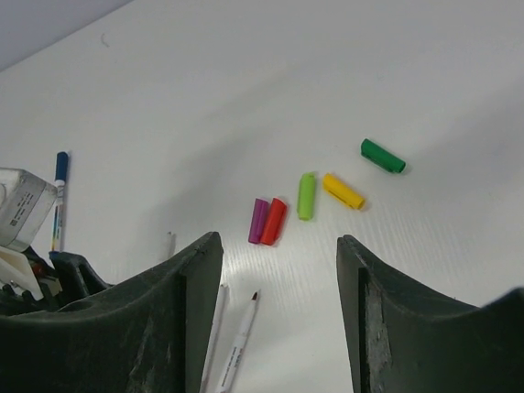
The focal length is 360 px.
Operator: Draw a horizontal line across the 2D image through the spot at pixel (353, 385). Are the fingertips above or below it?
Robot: above
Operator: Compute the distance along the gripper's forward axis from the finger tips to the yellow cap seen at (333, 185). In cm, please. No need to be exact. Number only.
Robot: 12
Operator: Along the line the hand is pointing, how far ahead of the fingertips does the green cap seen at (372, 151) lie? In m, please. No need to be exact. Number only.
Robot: 0.15
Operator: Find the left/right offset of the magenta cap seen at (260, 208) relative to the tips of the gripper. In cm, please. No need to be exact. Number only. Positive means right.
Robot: -3
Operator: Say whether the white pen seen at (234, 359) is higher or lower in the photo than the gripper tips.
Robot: lower
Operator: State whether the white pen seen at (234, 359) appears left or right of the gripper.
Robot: left
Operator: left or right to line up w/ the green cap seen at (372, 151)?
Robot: right
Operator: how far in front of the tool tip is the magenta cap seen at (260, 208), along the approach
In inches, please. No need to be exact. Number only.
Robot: 5
